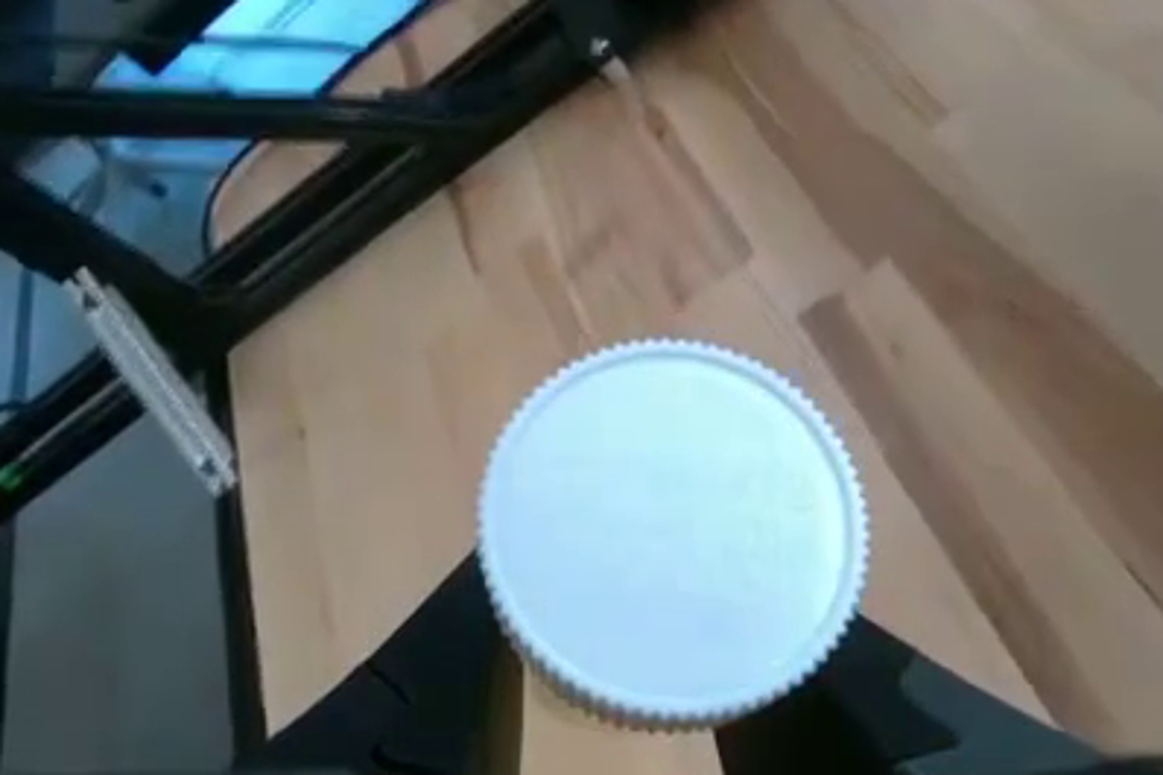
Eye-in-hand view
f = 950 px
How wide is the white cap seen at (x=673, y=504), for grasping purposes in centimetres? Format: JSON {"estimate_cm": 2.7}
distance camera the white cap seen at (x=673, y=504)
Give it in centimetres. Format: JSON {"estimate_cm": 6.6}
